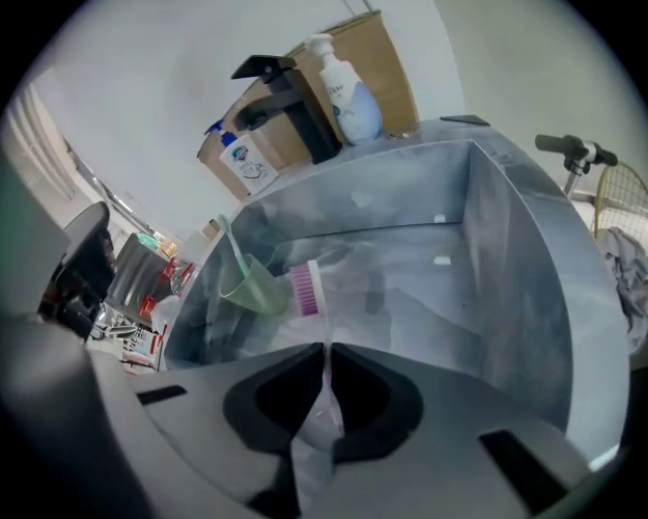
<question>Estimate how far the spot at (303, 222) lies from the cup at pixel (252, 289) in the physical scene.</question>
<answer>16.9 cm</answer>
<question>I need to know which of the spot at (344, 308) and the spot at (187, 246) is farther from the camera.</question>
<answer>the spot at (187, 246)</answer>
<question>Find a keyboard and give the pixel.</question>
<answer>not in this picture</answer>
